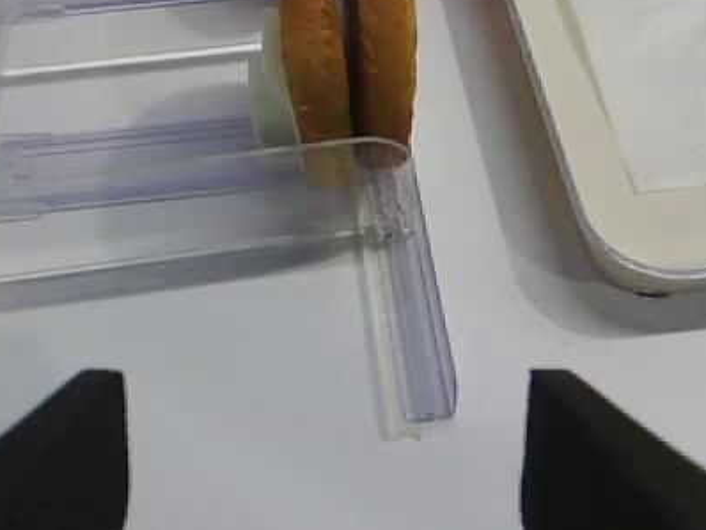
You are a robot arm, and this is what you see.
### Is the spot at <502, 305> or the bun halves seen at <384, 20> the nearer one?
bun halves seen at <384, 20>

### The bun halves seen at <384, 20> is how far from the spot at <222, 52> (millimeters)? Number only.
145

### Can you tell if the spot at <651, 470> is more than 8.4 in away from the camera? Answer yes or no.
no

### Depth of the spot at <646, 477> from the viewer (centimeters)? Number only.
8.9

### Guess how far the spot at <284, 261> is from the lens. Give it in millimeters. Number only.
329

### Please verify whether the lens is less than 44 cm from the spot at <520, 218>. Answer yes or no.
yes

